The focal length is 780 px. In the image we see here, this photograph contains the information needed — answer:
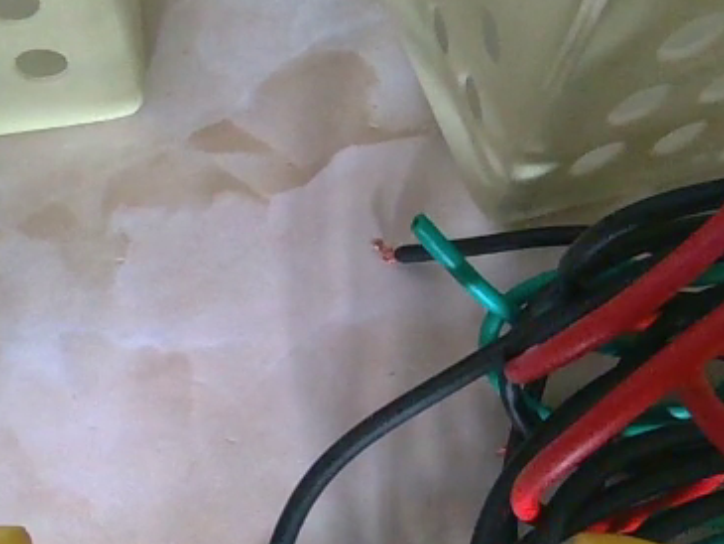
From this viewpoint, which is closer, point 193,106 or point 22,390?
point 22,390

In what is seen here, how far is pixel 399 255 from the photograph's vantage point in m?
0.144

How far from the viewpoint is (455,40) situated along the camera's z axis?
0.127 m

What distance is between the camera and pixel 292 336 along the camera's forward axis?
0.137m

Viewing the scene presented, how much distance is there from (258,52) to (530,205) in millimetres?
64

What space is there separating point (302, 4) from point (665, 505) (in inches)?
4.70

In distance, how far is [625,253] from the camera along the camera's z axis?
0.104 meters

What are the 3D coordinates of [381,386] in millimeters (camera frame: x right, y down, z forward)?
(3, 20, 135)

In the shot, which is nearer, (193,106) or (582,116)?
(582,116)

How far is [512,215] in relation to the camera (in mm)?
146

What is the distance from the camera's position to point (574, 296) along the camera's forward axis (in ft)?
0.343

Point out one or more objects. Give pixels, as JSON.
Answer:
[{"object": "cables", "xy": [705, 402]}]

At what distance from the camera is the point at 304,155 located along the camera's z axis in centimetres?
15.2

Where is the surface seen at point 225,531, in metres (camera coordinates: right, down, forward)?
(-0.022, 0.041, 0.123)

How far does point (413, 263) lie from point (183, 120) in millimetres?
54

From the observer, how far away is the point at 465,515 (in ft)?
0.417
